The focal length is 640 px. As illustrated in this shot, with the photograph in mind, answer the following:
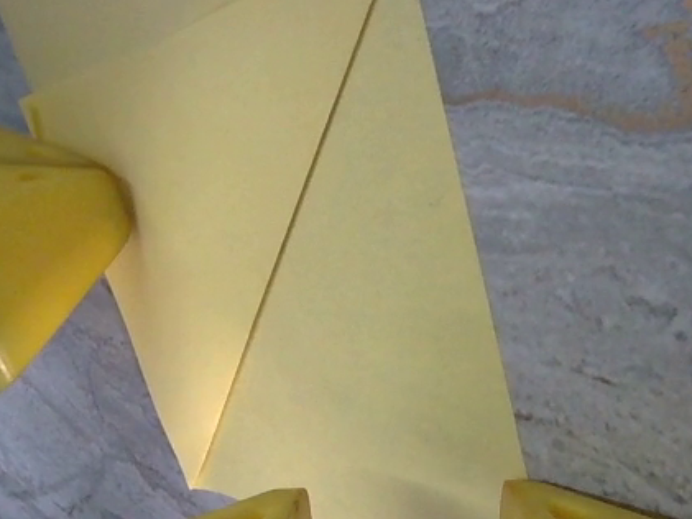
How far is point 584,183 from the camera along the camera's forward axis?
0.069 m

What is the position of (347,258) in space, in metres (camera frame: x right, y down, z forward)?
(0.000, 0.000, 0.099)

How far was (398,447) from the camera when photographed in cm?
10.5

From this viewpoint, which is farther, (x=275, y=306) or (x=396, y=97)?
(x=275, y=306)

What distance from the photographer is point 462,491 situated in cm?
9.9

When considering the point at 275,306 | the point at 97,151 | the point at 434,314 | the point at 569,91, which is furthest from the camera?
the point at 97,151

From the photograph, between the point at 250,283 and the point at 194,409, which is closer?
the point at 250,283

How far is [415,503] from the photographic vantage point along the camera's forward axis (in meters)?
0.108

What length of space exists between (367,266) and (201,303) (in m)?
0.045

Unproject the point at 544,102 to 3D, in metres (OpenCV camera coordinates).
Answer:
(0.022, -0.017, 0.069)

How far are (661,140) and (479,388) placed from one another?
43mm

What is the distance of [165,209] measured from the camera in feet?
0.413

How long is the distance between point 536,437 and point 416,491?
0.096 feet

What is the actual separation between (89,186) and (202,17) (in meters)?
0.040

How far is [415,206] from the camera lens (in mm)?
87

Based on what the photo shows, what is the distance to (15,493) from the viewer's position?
0.961 feet

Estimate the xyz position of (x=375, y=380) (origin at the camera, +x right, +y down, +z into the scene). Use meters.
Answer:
(0.005, 0.020, 0.104)

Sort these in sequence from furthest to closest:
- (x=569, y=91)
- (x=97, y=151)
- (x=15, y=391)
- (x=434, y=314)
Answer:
(x=15, y=391)
(x=97, y=151)
(x=434, y=314)
(x=569, y=91)

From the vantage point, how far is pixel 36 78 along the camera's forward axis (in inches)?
5.78

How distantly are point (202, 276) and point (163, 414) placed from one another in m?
0.051

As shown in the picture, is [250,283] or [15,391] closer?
[250,283]

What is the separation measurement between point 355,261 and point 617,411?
0.043 meters

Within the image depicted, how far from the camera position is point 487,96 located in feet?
0.242
